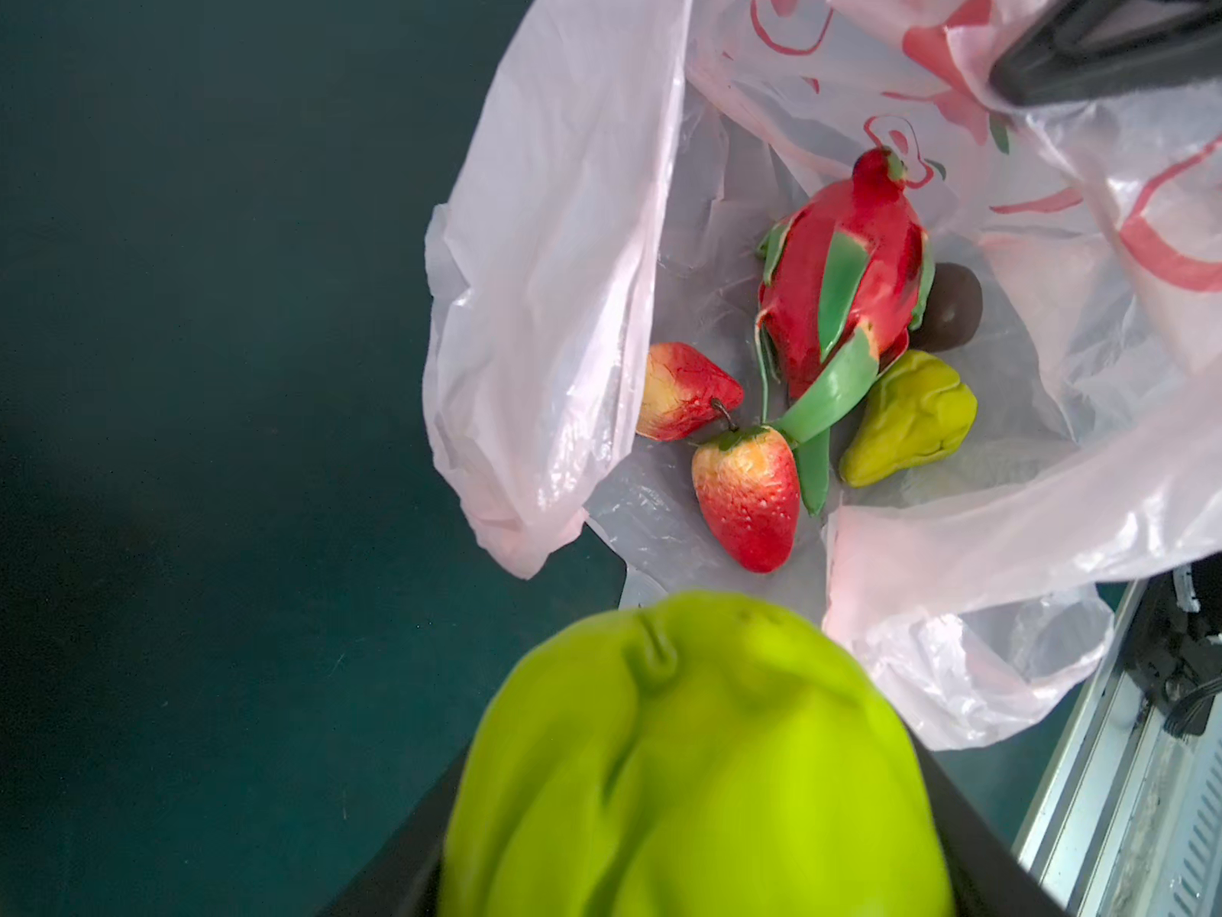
Input: From the camera's view, the space between the red strawberry near column 745, row 508 and the dark round fruit near column 952, row 306 lies on which side of the dark round fruit near column 952, row 306, left or right?
[A] right
[B] left
Output: [B] left
Input: A graduated filter darkens the photo progressively toward its top edge. Which of the red strawberry near column 745, row 508 or the dragon fruit near column 849, row 270 gets darkened more?
[A] the dragon fruit
[B] the red strawberry
Output: [A] the dragon fruit
Input: The dragon fruit near column 849, row 270 gets reached by a sideways scan starting at the image centre if the scan goes which way, left or right?
[A] right
[B] left
Output: [A] right
Input: To make the dark round fruit near column 952, row 306's bounding box enclose the red strawberry near column 745, row 508 as well, do you extend it on the right or left side?
[A] right
[B] left
Output: [B] left
Input: If someone viewed this photo upside down, would the dark round fruit near column 952, row 306 look lower than the red strawberry near column 745, row 508 to them?
[A] no
[B] yes
Output: [B] yes
